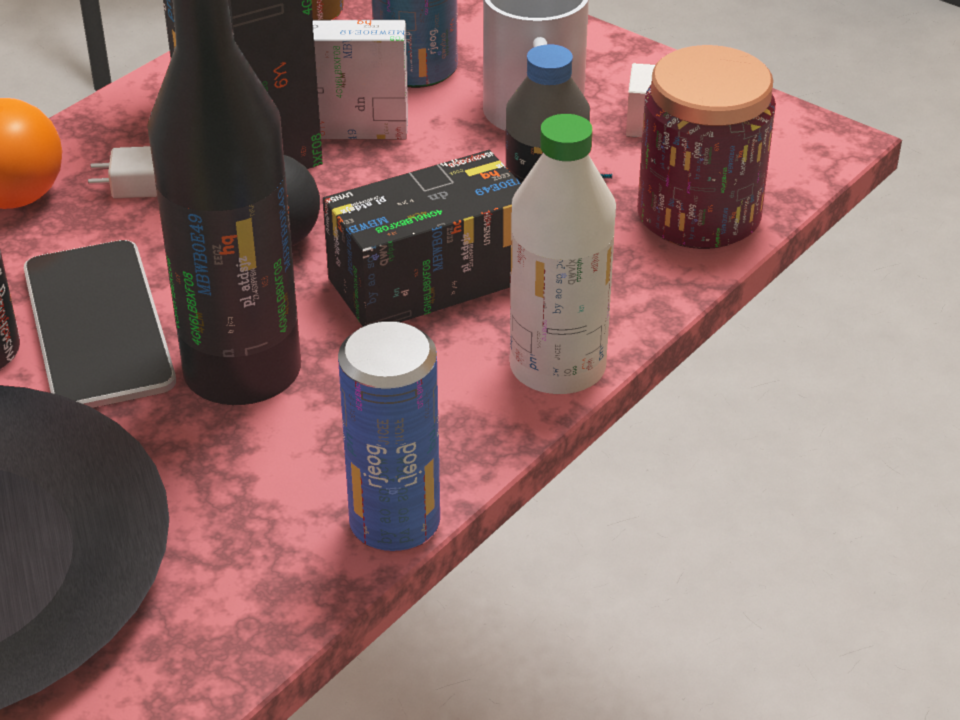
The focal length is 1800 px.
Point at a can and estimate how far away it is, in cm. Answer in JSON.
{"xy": [391, 435], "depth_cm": 96.9}
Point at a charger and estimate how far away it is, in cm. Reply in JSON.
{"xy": [128, 173], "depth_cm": 128.0}
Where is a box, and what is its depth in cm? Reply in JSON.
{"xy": [421, 239], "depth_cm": 115.4}
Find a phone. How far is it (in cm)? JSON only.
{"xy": [98, 324], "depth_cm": 117.6}
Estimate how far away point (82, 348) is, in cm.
115.7
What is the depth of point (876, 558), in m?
2.02
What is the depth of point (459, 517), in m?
1.05
